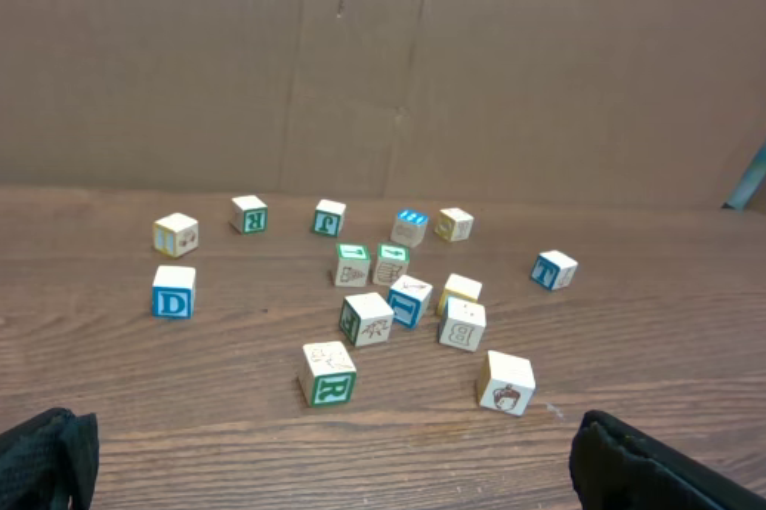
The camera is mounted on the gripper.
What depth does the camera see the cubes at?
37.2 centimeters.
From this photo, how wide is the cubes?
4.3 centimeters.
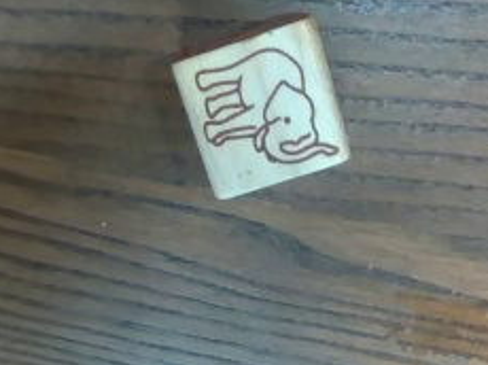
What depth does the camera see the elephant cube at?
13.9 centimeters.
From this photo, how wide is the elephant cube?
2.9 centimeters.
